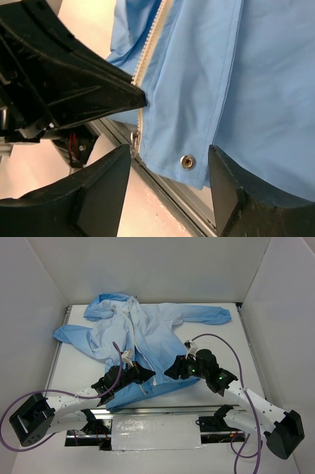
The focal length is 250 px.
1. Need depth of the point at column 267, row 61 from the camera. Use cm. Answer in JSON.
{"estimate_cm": 25.9}
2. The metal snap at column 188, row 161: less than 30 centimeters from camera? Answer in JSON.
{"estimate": true}
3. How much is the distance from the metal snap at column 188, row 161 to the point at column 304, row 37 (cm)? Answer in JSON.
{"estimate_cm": 17.3}
